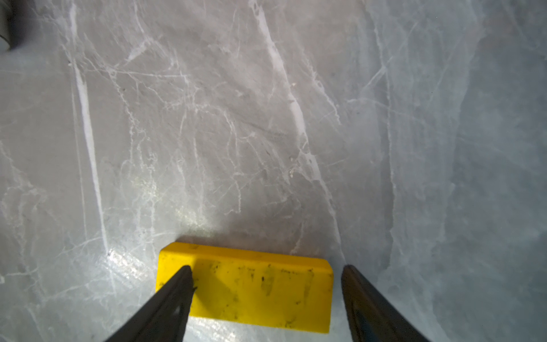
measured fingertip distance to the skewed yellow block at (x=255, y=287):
9 millimetres
